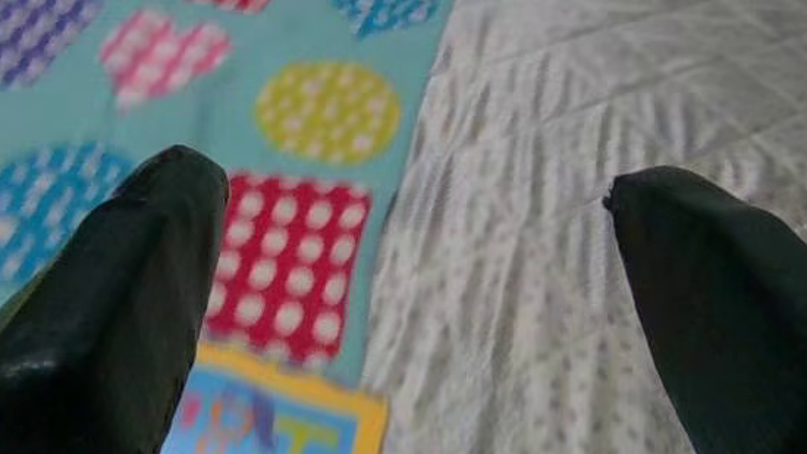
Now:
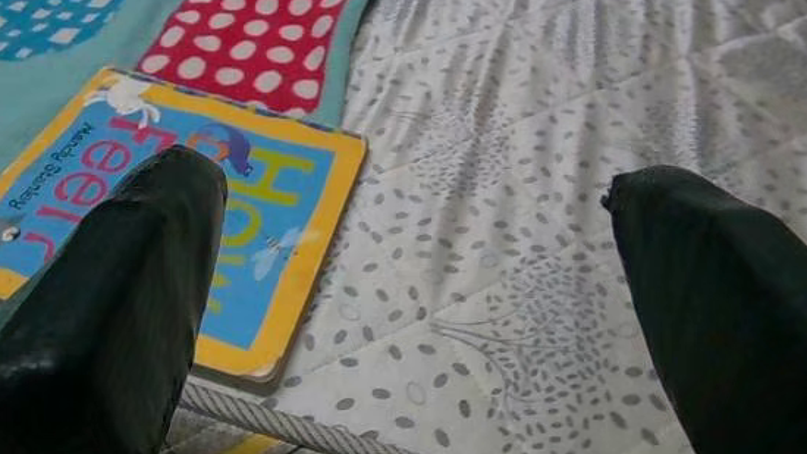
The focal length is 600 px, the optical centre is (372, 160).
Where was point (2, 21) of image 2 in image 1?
[13, 228]
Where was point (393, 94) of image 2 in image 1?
[412, 331]
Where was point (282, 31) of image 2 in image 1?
[302, 249]
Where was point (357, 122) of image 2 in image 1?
[378, 371]
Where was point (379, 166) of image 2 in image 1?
[400, 429]
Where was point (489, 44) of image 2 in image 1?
[504, 264]
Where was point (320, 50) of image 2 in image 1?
[341, 278]
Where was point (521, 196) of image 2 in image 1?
out of view
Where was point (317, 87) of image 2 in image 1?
[339, 325]
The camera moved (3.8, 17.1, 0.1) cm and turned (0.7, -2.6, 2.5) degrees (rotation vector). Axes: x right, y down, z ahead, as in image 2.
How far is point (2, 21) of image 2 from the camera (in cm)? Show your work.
Match in image 1: (13, 228)
Lens distortion: small
With the camera's turn undone = (13, 228) rotated by (-0.7, 2.6, -2.5) degrees = (52, 248)
Shift in y = 248 - 21 = 227 px
Pixels from centre = 248 - 160 = 88 px
Depth = (focal length × move down - pixels from centre × move ahead) / shift = (600 × 17.1 - 88 × 0.1) / 227 = (10260 - 8.8) / 227 = 10251.2 / 227 = 45.2 cm
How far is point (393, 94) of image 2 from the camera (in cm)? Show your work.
Match in image 1: (412, 331)
Lens distortion: small
With the camera's turn undone = (412, 331) rotated by (-0.7, 2.6, -2.5) degrees = (447, 337)
Shift in y = 337 - 94 = 243 px
Pixels from centre = 337 - 160 = 177 px
Depth = (focal length × move down - pixels from centre × move ahead) / shift = (600 × 17.1 - 177 × 0.1) / 243 = (10260 - 17.7) / 243 = 10242.3 / 243 = 42.1 cm
